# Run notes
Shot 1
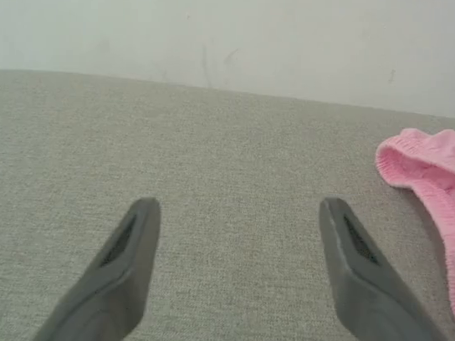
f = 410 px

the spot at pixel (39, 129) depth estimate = 13.4 inches.
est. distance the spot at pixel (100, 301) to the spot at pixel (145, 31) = 21.6 inches.
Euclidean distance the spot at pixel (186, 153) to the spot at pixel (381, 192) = 5.7 inches.
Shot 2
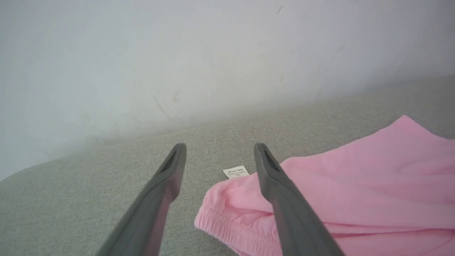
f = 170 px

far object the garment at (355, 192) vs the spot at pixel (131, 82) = The spot at pixel (131, 82).
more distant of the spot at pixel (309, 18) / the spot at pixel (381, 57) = The spot at pixel (381, 57).
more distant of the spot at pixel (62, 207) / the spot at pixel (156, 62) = The spot at pixel (156, 62).
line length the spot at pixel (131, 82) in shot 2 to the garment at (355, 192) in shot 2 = 14.6 inches.
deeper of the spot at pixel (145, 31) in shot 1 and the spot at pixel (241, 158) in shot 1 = The spot at pixel (145, 31) in shot 1.
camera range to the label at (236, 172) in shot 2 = 8.8 inches.
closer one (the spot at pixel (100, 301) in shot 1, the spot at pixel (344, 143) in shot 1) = The spot at pixel (100, 301) in shot 1.
